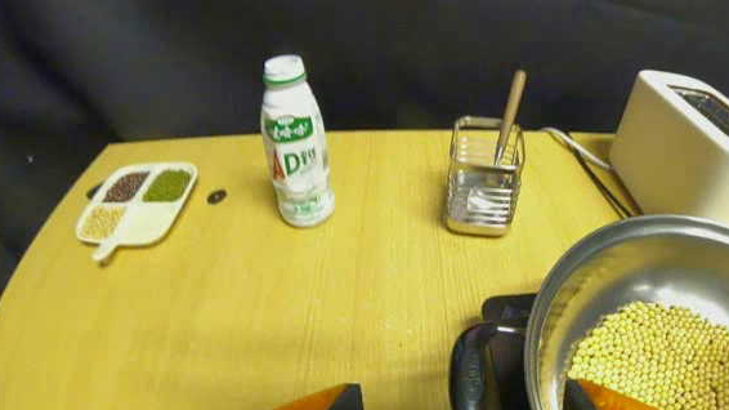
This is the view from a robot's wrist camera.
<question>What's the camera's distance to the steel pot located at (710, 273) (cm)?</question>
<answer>24.3 cm</answer>
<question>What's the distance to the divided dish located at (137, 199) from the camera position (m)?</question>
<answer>0.493 m</answer>
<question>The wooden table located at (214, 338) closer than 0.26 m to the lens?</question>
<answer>No</answer>
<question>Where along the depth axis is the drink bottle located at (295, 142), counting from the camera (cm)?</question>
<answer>39.3 cm</answer>
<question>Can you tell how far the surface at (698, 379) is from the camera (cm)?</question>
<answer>20.5 cm</answer>
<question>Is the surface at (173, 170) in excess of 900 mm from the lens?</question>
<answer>No</answer>
